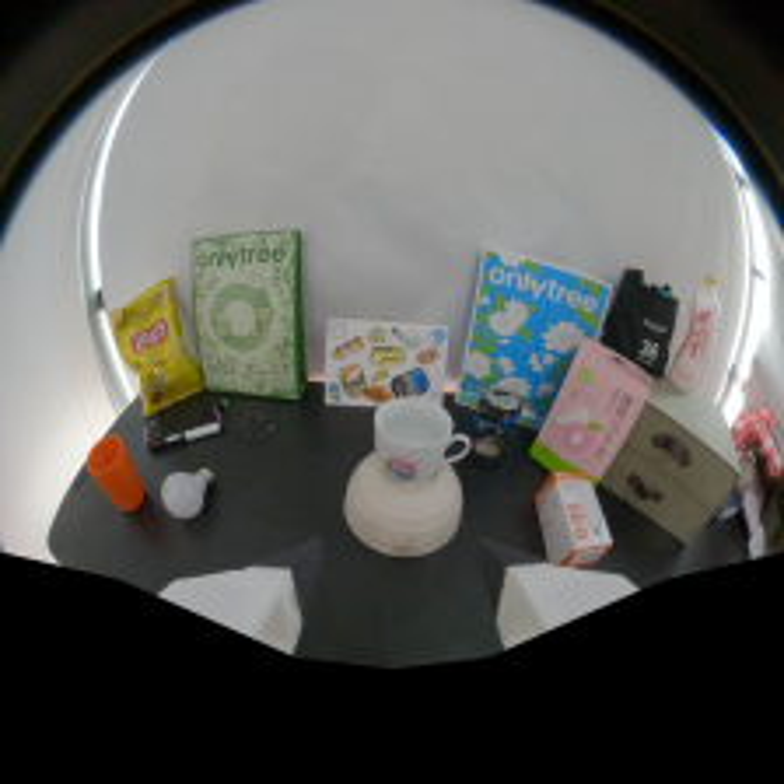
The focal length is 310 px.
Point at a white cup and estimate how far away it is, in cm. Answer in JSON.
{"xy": [411, 446], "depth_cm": 26.0}
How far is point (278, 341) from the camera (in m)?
0.473
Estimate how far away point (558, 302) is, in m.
0.391
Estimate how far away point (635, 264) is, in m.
0.400
